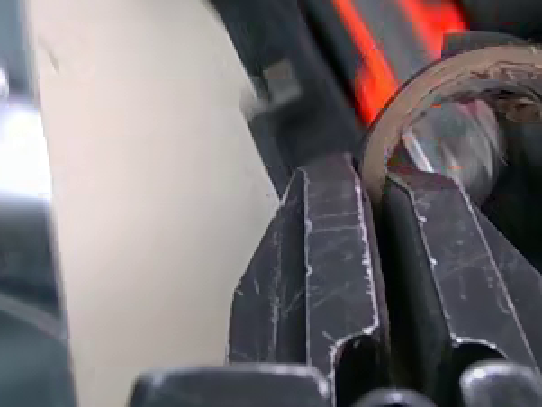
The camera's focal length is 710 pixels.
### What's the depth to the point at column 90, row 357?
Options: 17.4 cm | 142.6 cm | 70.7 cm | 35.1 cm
17.4 cm

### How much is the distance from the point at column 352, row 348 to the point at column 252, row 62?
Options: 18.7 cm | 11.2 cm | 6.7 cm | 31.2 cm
11.2 cm

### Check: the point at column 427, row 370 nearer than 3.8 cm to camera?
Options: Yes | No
No

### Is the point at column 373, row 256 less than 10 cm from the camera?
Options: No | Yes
Yes

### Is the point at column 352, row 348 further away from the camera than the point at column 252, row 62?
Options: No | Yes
No

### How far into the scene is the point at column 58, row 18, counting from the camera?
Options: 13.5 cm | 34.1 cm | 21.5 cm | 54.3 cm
21.5 cm

